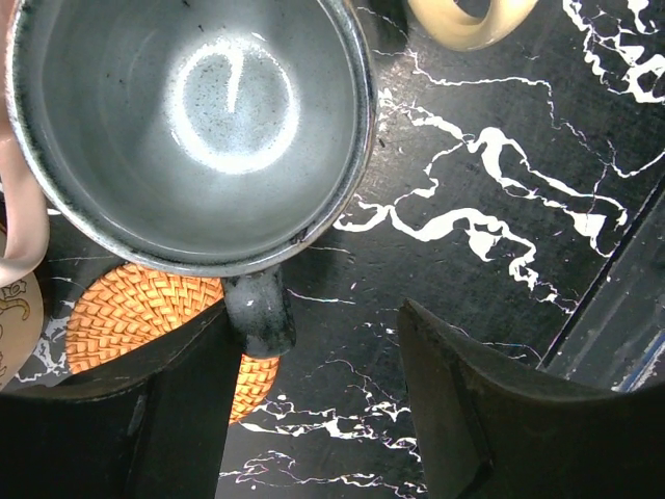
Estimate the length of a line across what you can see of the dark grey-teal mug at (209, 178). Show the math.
True span ≈ 7.2 cm
Opposite edges: (37, 178), (360, 178)
Apparent span = 360 − 37 = 323 px
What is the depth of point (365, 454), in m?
0.26
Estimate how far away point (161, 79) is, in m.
0.14
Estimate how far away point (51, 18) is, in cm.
8.3
